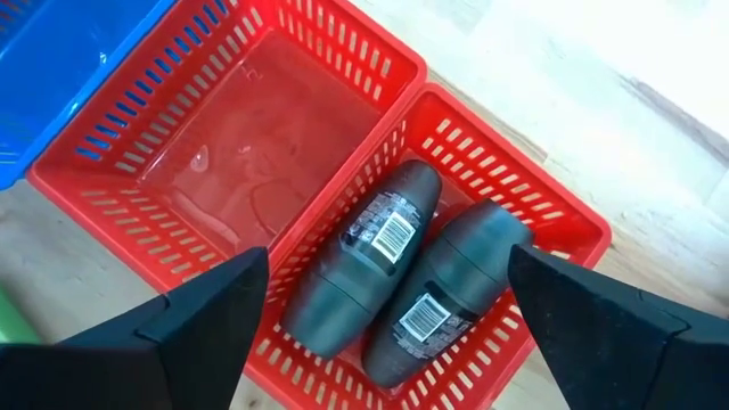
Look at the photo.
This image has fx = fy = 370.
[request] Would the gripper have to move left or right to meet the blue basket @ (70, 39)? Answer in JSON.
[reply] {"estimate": "left"}
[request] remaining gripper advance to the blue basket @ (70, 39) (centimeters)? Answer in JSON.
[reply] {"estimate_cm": 14}
